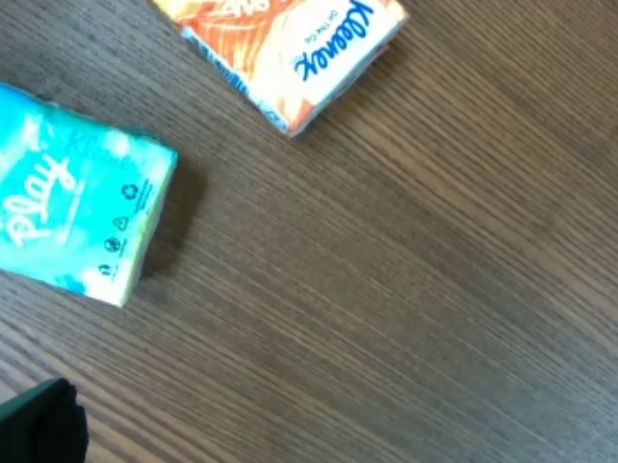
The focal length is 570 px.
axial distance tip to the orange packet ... 10.5 cm
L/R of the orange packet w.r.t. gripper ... left
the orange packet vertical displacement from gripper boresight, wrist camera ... 5.0 cm up
